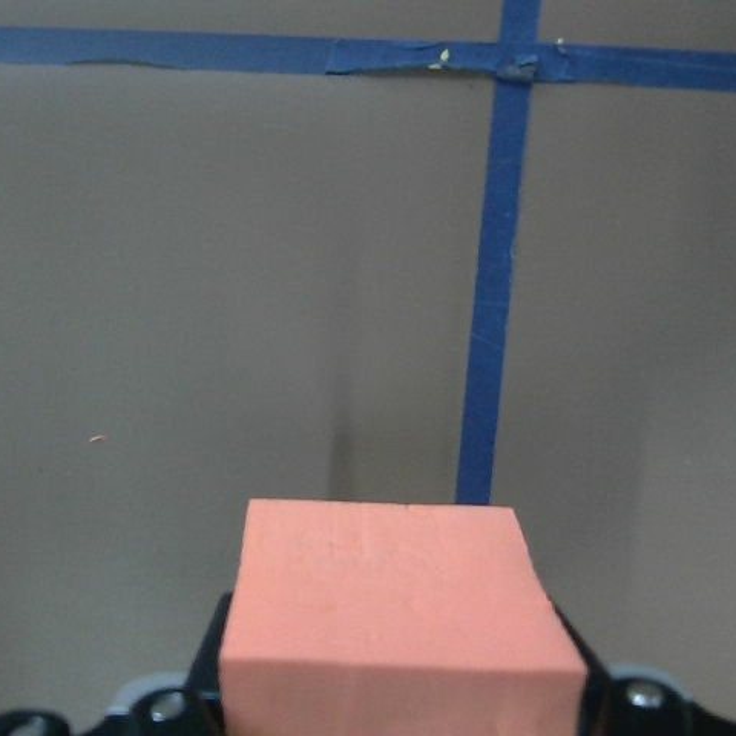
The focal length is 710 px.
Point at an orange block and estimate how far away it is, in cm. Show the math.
Location: (388, 620)
Edges: (229, 617), (555, 617)
Size in pixels = 555 − 229 = 326 px
Actual size ≈ 5.7 cm
Depth = focal length × actual size ÷ size in pixels = 710 × 5.7 ÷ 326 = 12.4 cm
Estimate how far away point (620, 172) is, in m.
0.19
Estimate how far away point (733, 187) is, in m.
0.19
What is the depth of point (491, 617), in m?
0.12
